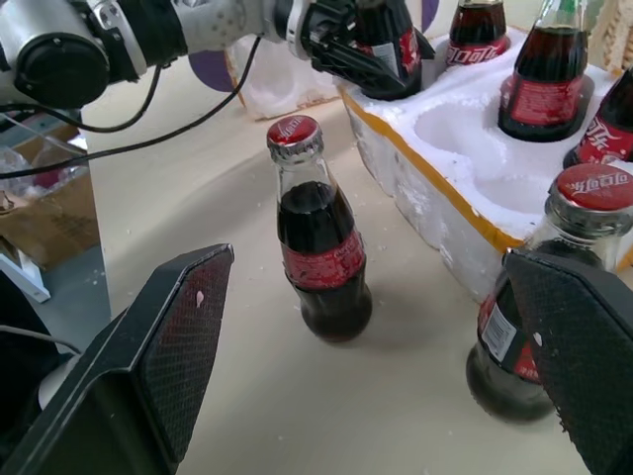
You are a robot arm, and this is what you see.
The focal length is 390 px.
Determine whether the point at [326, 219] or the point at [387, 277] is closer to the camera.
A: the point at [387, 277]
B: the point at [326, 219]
B: the point at [326, 219]
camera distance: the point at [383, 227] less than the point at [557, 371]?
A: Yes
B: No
B: No
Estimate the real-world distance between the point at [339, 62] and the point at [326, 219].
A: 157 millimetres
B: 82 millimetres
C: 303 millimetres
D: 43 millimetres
A: 157 millimetres
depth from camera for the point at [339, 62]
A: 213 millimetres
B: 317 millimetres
B: 317 millimetres
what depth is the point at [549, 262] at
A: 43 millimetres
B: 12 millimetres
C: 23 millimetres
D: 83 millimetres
D: 83 millimetres
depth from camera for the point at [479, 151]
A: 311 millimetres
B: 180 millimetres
A: 311 millimetres
